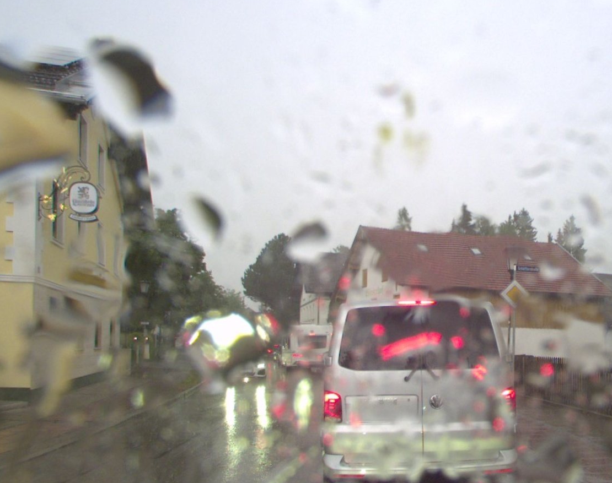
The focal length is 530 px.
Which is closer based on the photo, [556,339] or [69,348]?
[69,348]

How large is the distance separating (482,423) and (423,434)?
0.56m

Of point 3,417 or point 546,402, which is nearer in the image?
point 546,402

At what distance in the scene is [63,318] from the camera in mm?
15851

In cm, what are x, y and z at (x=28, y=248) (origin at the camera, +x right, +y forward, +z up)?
(-611, 1355, -29)

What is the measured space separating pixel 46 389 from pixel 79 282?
13.7ft

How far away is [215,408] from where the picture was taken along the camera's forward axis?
12737 mm

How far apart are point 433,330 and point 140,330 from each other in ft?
140

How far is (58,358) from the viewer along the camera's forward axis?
1520 centimetres

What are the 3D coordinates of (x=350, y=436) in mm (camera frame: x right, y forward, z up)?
(409, 4544, -1700)

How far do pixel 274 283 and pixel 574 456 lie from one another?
70.8 metres

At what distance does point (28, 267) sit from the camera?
1351cm

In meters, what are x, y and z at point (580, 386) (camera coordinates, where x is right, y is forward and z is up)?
(5.48, 9.64, -2.78)

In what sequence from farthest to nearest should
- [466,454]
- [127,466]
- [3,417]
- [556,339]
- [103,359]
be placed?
[556,339] > [103,359] > [3,417] > [127,466] > [466,454]

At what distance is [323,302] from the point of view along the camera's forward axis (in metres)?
56.7

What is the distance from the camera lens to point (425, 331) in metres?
4.66

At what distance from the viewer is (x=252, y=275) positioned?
7832cm

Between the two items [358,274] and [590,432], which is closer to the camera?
[590,432]

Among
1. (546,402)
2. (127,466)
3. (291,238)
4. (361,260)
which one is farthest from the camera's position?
(291,238)

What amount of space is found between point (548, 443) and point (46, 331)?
40.3 ft

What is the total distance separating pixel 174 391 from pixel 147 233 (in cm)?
1479

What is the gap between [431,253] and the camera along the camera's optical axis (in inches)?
1361

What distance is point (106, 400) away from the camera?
14.4m
